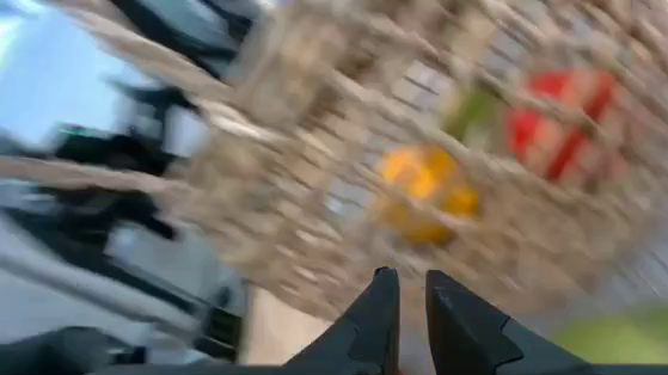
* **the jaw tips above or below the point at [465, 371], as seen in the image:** above
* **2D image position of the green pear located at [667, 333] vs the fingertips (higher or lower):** lower
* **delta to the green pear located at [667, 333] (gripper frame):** right by 104 millimetres / down by 42 millimetres / forward by 31 millimetres
